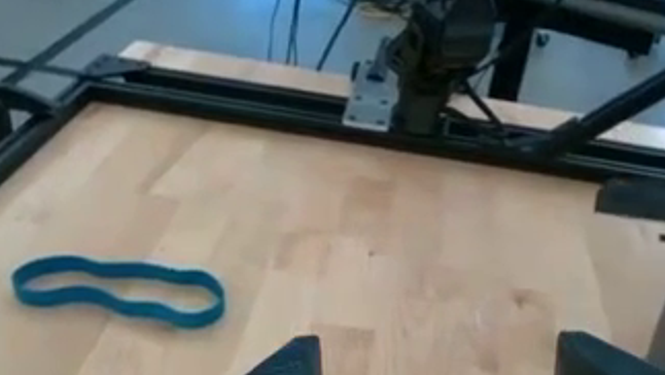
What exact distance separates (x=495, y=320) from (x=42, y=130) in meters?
0.468

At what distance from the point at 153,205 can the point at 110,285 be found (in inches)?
4.35

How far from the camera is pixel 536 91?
269.2cm

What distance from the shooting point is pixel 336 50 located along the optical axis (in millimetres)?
3146

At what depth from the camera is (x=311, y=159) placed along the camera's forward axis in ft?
2.298

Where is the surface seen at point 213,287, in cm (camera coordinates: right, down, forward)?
(-9.0, 7.7, 51.2)

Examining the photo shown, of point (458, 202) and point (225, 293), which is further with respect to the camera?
point (458, 202)

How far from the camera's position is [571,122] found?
2.303 feet

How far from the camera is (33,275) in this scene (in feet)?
1.669

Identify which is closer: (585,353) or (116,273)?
(585,353)

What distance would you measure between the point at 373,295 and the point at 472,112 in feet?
1.228

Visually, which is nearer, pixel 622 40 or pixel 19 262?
pixel 19 262

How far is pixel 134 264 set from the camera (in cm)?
51.8

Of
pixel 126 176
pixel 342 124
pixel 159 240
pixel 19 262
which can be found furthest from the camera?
pixel 342 124

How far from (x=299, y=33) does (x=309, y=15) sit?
265mm

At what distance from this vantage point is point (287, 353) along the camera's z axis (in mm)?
97

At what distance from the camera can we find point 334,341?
482 mm

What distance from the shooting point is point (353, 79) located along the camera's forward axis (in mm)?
821

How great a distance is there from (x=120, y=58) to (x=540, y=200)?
515 mm

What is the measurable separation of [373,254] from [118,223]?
219mm

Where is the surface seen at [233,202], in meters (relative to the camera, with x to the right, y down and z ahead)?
(-0.090, 0.015, 0.620)

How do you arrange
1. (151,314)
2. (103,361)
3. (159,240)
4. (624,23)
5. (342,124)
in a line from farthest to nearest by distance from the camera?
(624,23), (342,124), (159,240), (151,314), (103,361)

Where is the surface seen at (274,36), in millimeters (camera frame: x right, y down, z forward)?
(-279, -745, 3399)
